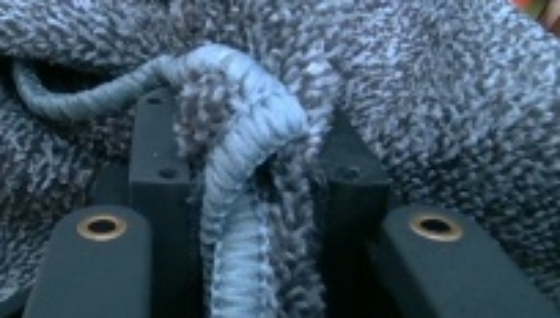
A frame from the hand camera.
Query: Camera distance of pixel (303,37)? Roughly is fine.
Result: About 0.09 meters
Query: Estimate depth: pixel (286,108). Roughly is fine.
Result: About 0.08 meters
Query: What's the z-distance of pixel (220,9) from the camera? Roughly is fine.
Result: About 0.10 meters
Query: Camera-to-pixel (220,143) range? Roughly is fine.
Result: About 0.08 meters
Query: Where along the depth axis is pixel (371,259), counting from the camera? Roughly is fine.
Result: About 0.08 meters
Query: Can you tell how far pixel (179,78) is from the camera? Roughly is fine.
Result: About 0.10 meters
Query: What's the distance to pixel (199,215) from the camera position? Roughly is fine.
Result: About 0.08 meters
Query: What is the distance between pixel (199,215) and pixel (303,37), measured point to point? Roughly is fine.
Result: About 0.03 meters
